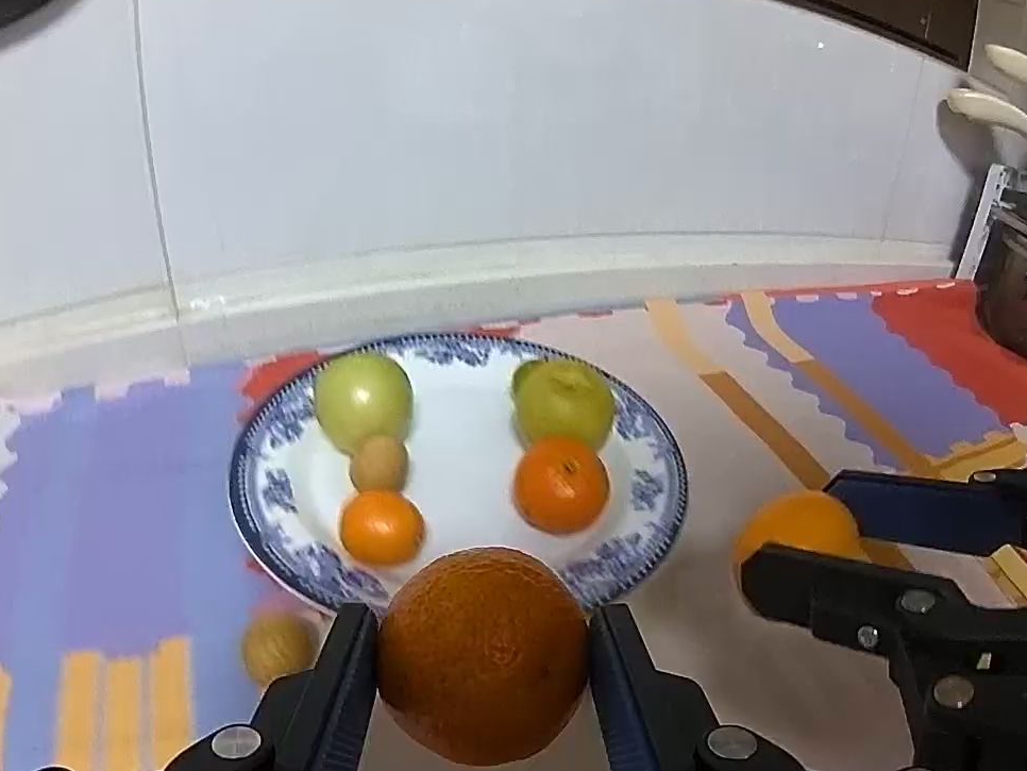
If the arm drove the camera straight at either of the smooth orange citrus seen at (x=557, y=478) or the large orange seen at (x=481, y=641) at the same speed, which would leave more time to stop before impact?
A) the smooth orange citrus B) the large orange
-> A
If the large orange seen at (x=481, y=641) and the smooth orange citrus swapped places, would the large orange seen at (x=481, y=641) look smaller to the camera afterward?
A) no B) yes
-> B
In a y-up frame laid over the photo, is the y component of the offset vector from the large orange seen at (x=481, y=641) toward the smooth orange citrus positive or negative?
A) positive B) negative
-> A
